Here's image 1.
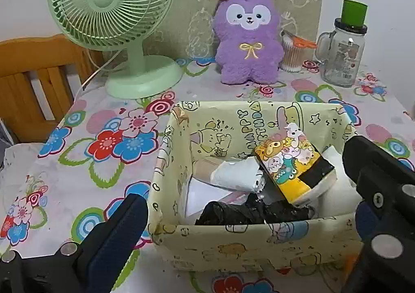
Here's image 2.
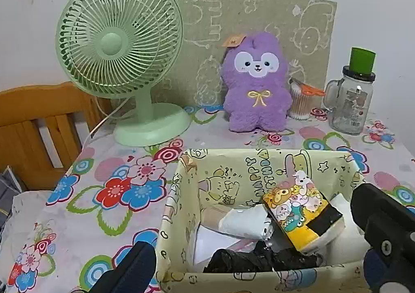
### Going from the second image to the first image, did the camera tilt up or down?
down

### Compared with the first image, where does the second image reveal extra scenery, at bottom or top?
top

